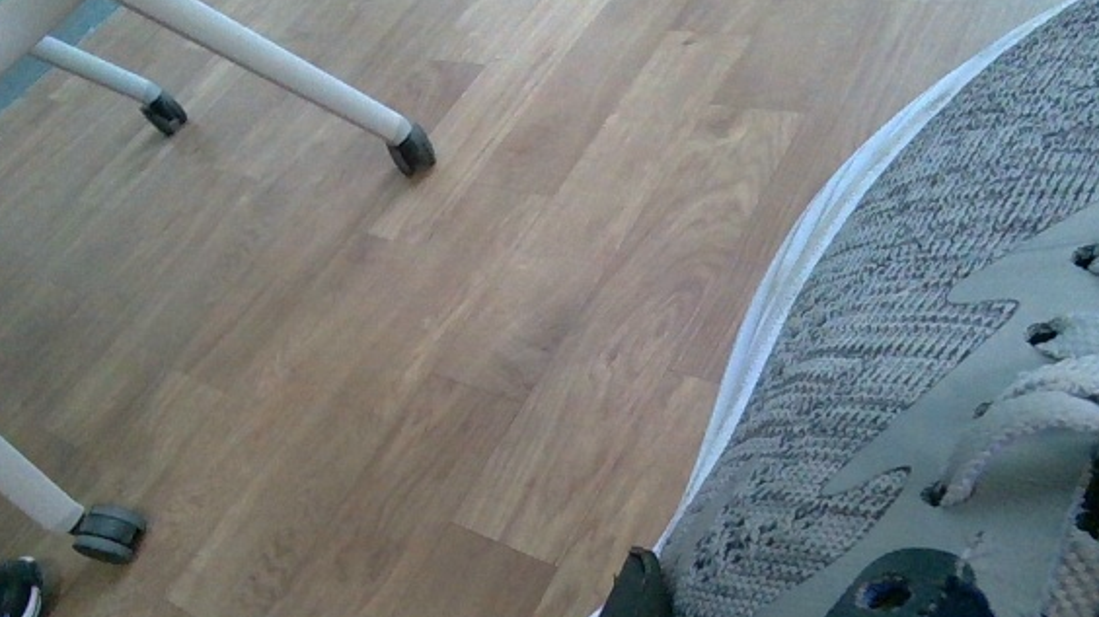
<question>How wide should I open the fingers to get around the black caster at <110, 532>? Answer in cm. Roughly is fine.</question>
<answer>6</answer>
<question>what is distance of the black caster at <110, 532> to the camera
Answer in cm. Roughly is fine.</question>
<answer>76</answer>
